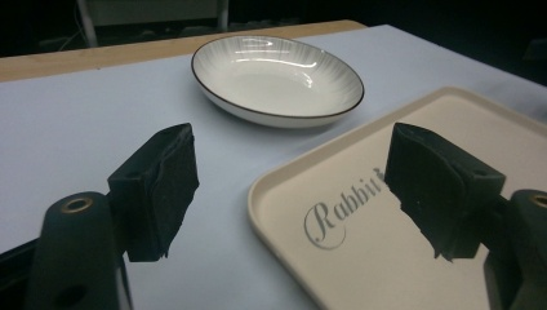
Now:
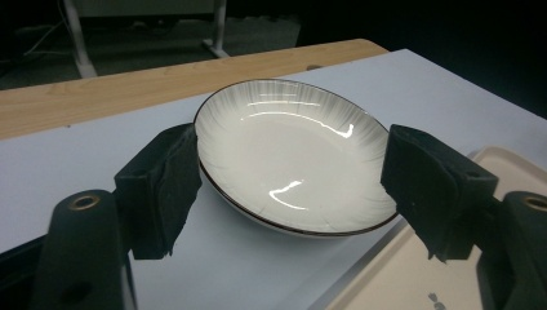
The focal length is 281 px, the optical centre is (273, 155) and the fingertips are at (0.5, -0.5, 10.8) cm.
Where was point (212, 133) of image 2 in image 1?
[207, 69]
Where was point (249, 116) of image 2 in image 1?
[237, 61]
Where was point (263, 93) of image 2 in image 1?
[250, 45]
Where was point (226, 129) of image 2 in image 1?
[218, 69]
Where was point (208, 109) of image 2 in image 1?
[204, 51]
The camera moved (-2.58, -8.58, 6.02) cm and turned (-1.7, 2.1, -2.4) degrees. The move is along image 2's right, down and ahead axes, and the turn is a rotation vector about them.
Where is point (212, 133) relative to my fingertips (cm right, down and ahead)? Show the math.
Match in image 1: (207, 69)
Lens distortion: small
With the camera's turn undone = (207, 69) rotated by (1.7, -2.1, 2.4) degrees = (199, 56)
Parallax in y = 56 - 133 = -77 px
Pixels from centre = 56 - 155 = -99 px
Depth = (focal length * move down - pixels from centre * move ahead) / parallax = (281 * (-8.58) - (-99) * 6.02) / (-77) = (-2410.98 - (-595.98)) / (-77) = -1815 / (-77) = 23.6 cm
Right of the camera = (x - centre x) * depth / focal length = (212 - 273) * 23.6 / 281 = -5.1 cm
Down from the camera = (y - centre y) * depth / focal length = (133 - 155) * 23.6 / 281 = -1.8 cm
From the fingertips = (right, down, depth) - fingertips = (-5.1, -1.8, 23.6) - (0.5, -0.5, 10.8) = (-5.6, -1.3, 12.8) cm
Between the fingers? no
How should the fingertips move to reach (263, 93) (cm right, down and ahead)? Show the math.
Match in image 1: (250, 45)
Lens distortion: small
With the camera's turn undone = (250, 45) rotated by (1.7, -2.1, 2.4) degrees = (244, 34)
Parallax in y = 34 - 93 = -59 px
Pixels from centre = 34 - 155 = -121 px
Depth = (focal length * move down - pixels from centre * move ahead) / parallax = (281 * (-8.58) - (-121) * 6.02) / (-59) = (-2410.98 - (-728.42)) / (-59) = -1682.56 / (-59) = 28.5 cm
Right of the camera = (x - centre x) * depth / focal length = (263 - 273) * 28.5 / 281 = -1.0 cm
Down from the camera = (y - centre y) * depth / focal length = (93 - 155) * 28.5 / 281 = -6.3 cm
From the fingertips = (right, down, depth) - fingertips = (-1.0, -6.3, 28.5) - (0.5, -0.5, 10.8) = (-1.5, -5.8, 17.7) cm
Between the fingers? no
